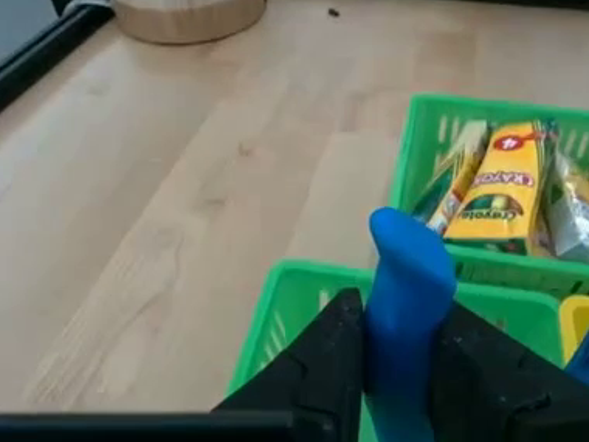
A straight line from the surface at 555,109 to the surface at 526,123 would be 23 mm long.
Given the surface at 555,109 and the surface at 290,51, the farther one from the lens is the surface at 290,51.
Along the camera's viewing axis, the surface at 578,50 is 412 mm out.
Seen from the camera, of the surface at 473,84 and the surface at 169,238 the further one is the surface at 473,84.
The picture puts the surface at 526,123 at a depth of 250 mm.
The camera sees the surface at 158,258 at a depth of 289 mm.
